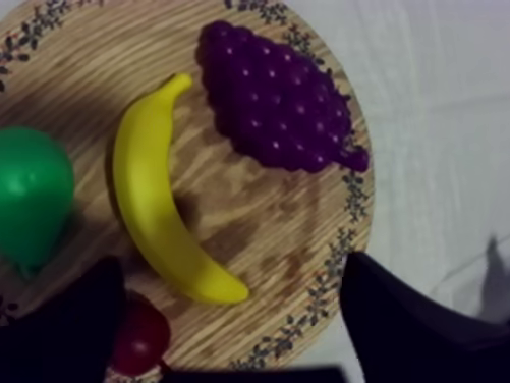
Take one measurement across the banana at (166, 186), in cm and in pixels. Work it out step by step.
Actual span ~ 13.8 cm
Edges: (142, 97), (197, 300)
Span in pixels = sqrt((197 - 142)**2 + (300 - 97)**2) = 210 px
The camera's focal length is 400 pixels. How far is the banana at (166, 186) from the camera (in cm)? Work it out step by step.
Distance from the camera = focal length * actual span / span in pixels = 400 * 13.8 / 210 = 26.3 cm
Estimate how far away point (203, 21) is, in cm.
27.0
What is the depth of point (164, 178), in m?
0.241
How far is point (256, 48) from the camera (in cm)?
24.3
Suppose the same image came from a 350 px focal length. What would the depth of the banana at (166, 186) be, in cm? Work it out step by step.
Distance from the camera = focal length * actual span / span in pixels = 350 * 13.8 / 210 = 23.0 cm
